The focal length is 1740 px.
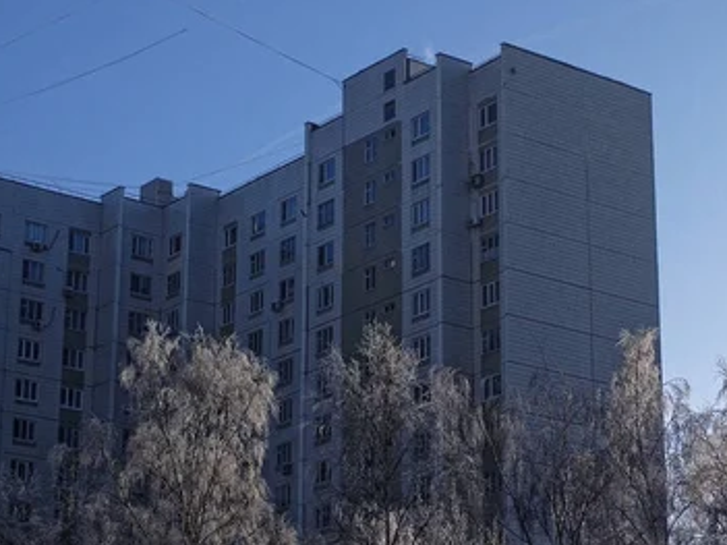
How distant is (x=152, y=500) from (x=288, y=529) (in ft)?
15.6

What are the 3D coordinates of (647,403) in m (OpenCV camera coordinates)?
(9.52, 4.38, 58.02)

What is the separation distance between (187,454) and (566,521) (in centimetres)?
1268

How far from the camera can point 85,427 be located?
6431 cm

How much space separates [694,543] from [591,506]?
3509 millimetres

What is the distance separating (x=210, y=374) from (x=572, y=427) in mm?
12597

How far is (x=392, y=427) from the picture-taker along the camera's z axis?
195ft

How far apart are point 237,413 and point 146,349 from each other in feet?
13.5

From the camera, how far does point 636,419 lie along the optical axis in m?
57.8

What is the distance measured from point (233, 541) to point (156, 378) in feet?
22.4

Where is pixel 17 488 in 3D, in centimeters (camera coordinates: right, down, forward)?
(-1424, 888, 7185)

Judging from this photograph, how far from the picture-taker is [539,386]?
60967 millimetres

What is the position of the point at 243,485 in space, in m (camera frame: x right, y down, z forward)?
(-4.03, 7.17, 58.38)

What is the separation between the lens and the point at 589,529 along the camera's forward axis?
5614 cm

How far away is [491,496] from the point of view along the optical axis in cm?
6276

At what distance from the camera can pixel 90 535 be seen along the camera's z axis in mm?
60048

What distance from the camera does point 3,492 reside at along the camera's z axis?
224 feet

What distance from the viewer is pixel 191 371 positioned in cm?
6030
